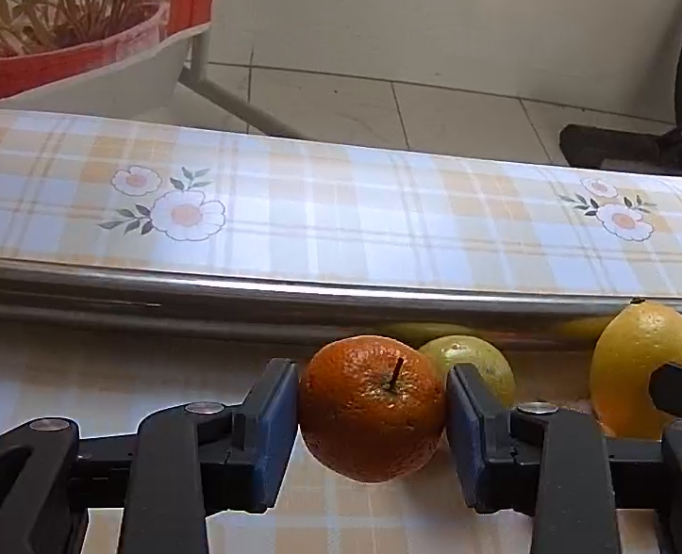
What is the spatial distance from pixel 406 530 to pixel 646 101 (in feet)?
5.09

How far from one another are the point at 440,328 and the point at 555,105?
4.515 ft

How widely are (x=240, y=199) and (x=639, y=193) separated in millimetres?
277

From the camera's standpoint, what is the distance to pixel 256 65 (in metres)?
1.43

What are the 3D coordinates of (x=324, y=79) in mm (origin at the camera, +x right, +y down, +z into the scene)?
(-35, -415, 1447)

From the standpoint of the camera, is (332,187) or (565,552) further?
(332,187)

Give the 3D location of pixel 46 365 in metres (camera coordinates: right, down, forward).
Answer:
(-0.126, 0.039, 0.282)

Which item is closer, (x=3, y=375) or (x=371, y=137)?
(x=3, y=375)

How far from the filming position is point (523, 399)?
12.43 inches

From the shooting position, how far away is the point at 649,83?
1512 millimetres

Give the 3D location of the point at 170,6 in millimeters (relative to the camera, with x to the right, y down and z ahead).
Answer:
(-273, -421, 1029)

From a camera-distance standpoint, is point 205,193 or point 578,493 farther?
point 205,193

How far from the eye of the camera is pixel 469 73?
4.895ft

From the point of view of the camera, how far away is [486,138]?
1409 millimetres

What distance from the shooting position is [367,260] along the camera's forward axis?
0.36 meters

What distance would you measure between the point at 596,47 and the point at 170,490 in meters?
1.59

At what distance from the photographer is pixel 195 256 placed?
1.131 feet

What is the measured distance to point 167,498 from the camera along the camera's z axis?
0.266 ft

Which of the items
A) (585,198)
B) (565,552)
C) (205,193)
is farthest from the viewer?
(585,198)

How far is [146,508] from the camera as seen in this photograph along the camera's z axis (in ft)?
0.26

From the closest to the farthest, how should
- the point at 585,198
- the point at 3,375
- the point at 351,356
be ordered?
the point at 351,356, the point at 3,375, the point at 585,198

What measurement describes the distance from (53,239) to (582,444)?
30.3 cm

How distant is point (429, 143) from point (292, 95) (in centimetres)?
29.3
